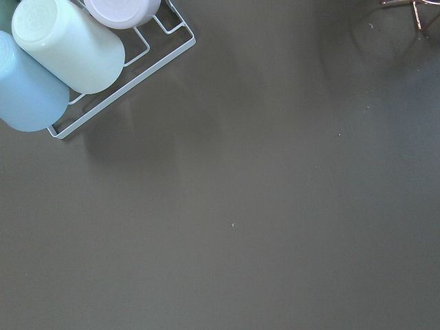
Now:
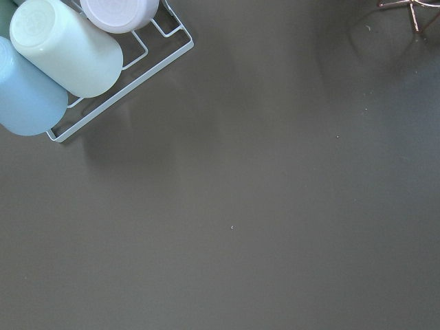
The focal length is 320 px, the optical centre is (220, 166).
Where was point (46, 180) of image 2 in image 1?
[47, 177]
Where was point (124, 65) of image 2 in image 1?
[125, 62]
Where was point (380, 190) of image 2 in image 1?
[382, 189]
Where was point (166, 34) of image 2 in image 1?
[167, 31]
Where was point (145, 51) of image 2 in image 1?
[147, 47]
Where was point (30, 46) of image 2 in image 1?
[32, 41]
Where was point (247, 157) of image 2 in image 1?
[248, 155]
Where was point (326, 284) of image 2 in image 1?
[327, 282]
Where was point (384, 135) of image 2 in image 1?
[386, 133]
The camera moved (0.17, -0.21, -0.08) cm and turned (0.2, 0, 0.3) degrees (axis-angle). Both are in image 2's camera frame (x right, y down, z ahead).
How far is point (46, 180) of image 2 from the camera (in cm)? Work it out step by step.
Match in image 1: (47, 177)
Lens distortion: small
Corrected for the turn = (47, 177) rotated by (-0.2, 0, -0.3) degrees = (47, 179)
Shift in x = 47 - 46 = 1 px, too small to triangulate
Depth by eye: about 42.9 cm
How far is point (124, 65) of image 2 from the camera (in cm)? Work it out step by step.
Match in image 1: (125, 62)
Lens distortion: small
Corrected for the turn = (125, 62) rotated by (-0.2, 0, -0.3) degrees = (125, 64)
Shift in x = 125 - 124 = 1 px, too small to triangulate
Depth by eye: about 43.3 cm
